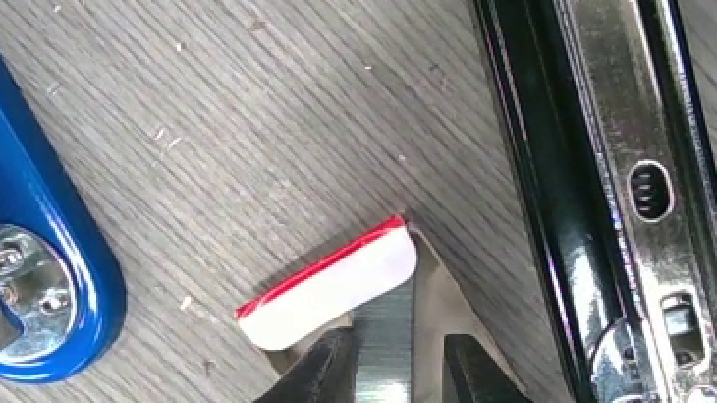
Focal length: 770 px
[request] In the real world, how wide is the red-pink label near x=321, y=284?
[reply] It measures about 0.011 meters.
[request] Please estimate the real-world length of the red-pink label near x=321, y=284, taking its longest visible dimension.
[reply] Around 0.038 meters, longest side.
[request] Let me know the depth of the opened-flat glossy black stapler near x=596, y=71.
[reply] It's roughly 0.116 meters from the lens.
